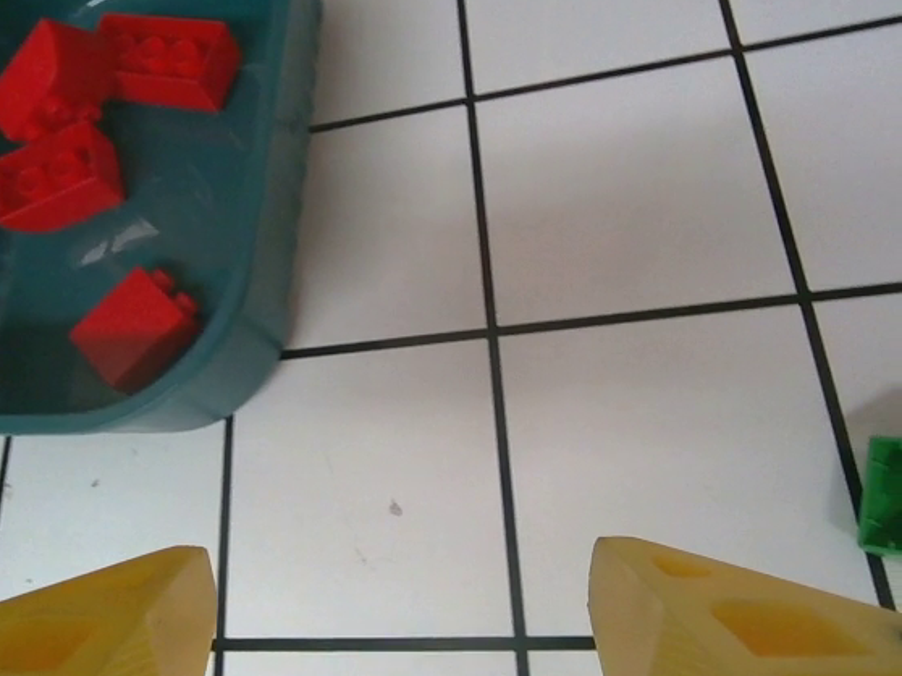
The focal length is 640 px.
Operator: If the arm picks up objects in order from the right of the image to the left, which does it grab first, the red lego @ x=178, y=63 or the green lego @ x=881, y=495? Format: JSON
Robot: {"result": "the green lego"}
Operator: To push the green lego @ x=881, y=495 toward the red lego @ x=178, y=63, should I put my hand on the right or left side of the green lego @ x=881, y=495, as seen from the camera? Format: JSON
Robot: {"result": "right"}
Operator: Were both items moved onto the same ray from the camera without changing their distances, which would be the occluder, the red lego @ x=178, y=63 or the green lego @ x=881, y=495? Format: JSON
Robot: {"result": "the green lego"}
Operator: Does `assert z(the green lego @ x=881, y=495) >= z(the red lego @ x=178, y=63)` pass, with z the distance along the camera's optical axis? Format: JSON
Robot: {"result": "no"}
